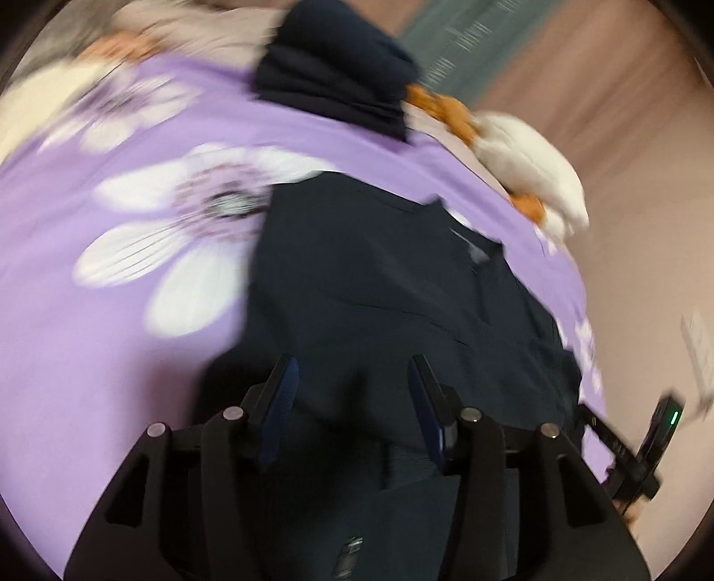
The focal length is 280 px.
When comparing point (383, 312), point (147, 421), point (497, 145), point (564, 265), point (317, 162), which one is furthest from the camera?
point (564, 265)

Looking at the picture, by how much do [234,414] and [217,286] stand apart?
134 millimetres

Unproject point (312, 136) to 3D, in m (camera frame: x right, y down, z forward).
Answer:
(-0.067, -0.228, 0.352)

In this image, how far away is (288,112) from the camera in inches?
13.99

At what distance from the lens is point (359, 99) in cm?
37.8

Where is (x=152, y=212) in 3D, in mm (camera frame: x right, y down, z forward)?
(-171, -66, 174)

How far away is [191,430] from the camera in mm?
68

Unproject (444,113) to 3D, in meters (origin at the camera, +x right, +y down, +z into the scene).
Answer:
(0.261, -0.538, 0.672)

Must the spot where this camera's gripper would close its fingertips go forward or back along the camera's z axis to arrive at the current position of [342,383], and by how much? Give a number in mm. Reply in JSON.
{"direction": "forward", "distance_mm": 35}

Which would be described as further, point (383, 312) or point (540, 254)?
point (540, 254)

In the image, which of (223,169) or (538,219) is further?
(538,219)

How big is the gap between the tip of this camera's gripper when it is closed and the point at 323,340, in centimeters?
5.1

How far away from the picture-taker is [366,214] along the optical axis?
284 mm

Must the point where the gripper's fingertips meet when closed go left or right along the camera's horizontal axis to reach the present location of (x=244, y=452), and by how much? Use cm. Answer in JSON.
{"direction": "left", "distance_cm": 3.2}

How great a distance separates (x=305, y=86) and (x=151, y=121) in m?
0.254

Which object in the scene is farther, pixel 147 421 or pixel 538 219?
pixel 538 219

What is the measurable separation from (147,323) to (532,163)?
818mm

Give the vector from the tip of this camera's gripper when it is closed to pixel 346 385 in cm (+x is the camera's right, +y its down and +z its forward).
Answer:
(-0.7, 2.3, 3.5)

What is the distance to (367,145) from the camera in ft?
1.420

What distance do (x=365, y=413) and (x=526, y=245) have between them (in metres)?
0.635

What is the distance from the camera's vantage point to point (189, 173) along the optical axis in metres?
0.201

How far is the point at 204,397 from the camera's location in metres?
0.132

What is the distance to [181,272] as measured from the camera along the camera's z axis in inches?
6.69

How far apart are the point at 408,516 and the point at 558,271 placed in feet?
2.481

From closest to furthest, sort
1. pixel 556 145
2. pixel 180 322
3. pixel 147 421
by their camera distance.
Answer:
pixel 147 421 → pixel 180 322 → pixel 556 145

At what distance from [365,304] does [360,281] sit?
2.0 cm

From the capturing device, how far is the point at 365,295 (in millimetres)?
211
